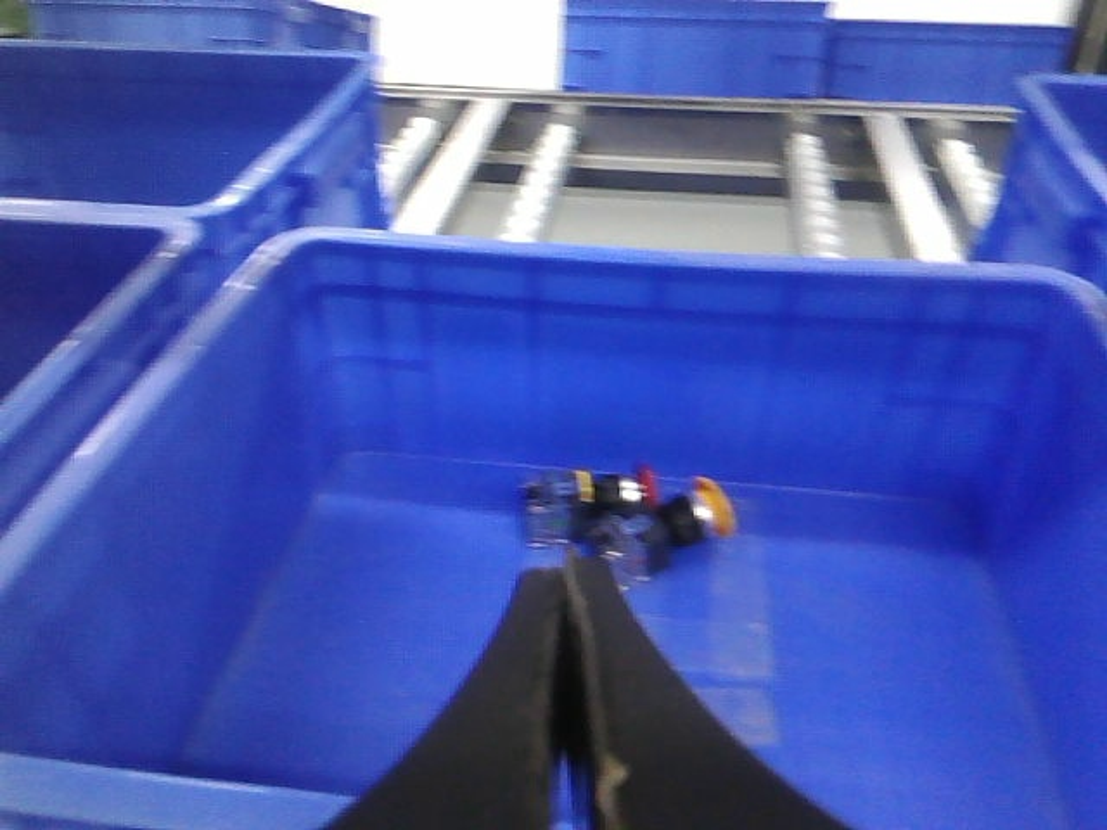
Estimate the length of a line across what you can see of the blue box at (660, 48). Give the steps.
Physical size ≈ 42.2 cm
Opposite edges: (566, 48), (825, 48)
Size in pixels = 825 - 566 = 259 px
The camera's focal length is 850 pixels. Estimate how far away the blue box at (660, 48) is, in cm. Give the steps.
Depth = focal length × physical size / size in pixels = 850 × 42.2 / 259 = 138.5 cm
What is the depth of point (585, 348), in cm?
49.5
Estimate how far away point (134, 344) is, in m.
0.428
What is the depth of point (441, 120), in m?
1.108
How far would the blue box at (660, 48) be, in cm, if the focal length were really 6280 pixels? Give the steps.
Depth = focal length × physical size / size in pixels = 6280 × 42.2 / 259 = 1023.2 cm
